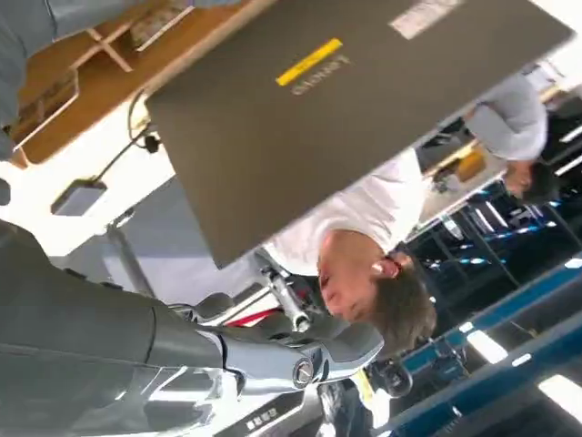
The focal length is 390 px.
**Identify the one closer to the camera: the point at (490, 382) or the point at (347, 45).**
That would be the point at (347, 45).

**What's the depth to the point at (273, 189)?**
It's 36.0 centimetres away.

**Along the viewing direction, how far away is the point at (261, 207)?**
35.8 centimetres or so.

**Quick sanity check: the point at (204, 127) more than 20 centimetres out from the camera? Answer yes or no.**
yes

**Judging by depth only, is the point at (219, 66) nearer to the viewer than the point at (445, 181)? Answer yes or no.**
yes

